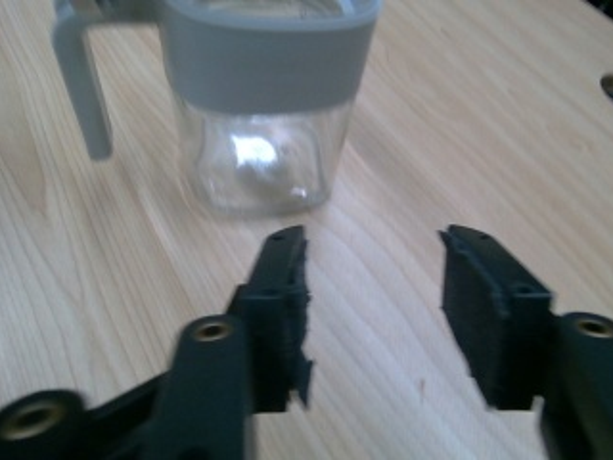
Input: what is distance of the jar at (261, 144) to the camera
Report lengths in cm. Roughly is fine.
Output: 23 cm
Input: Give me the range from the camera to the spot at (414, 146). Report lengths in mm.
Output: 246 mm
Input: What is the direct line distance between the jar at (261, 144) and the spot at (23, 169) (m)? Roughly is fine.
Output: 0.11 m
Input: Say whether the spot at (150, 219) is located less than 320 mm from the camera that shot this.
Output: Yes
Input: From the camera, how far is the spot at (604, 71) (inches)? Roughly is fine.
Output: 12 in
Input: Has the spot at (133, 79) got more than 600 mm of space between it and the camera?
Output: No
